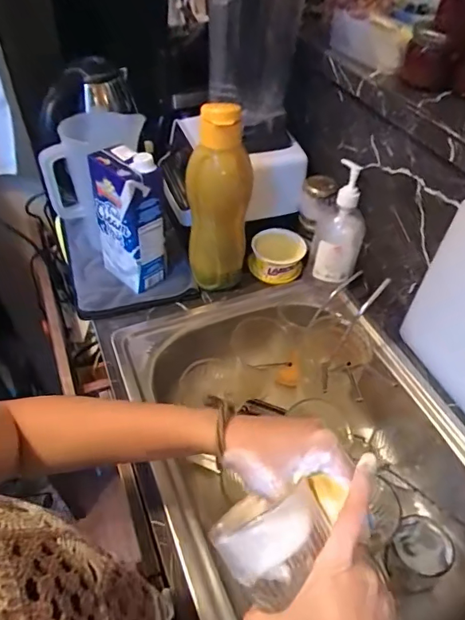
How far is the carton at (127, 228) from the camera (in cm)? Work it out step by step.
Edge pixels: (121, 146), (142, 293)
True span: about 21.3 cm
Span in pixels = sqrt((142 - 121)^2 + (293 - 146)^2) = 148 px
Focal length: about 450 px
Depth = focal length * true span / span in pixels = 450 * 21.3 / 148 = 64.8 cm
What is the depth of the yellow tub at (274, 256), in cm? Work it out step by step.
Edge pixels: (248, 256), (305, 256)
True span: about 9.4 cm
Span in pixels = 305 - 248 = 57 px
Depth = focal length * true span / span in pixels = 450 * 9.4 / 57 = 74.2 cm
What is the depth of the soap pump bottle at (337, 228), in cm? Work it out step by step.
Edge pixels: (358, 164), (326, 282)
True span: about 18.5 cm
Span in pixels = sqrt((358 - 326)^2 + (282 - 164)^2) = 122 px
Depth = focal length * true span / span in pixels = 450 * 18.5 / 122 = 68.2 cm
